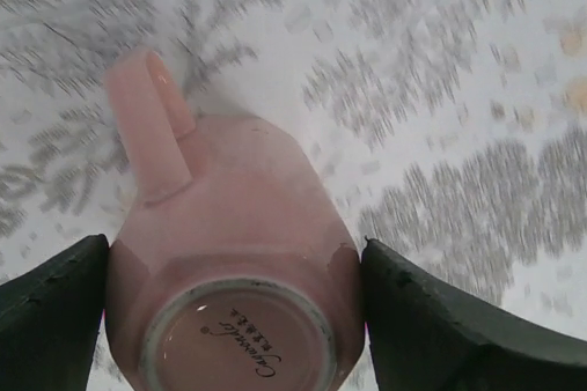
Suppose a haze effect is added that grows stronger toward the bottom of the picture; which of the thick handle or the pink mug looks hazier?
the pink mug
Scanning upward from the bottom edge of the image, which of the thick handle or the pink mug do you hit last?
the thick handle
